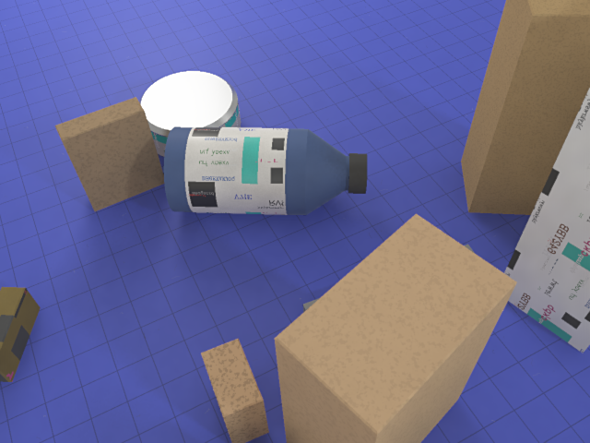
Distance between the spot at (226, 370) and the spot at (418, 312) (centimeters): 12.4
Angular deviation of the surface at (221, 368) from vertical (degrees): 90
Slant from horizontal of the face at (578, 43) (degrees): 90
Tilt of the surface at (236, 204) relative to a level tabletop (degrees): 86
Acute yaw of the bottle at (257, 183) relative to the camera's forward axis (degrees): 85
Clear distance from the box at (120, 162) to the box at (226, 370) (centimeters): 18.0
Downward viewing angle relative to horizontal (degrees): 51
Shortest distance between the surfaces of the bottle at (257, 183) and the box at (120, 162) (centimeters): 1.7
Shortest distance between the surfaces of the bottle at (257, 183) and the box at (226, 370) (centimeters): 11.6
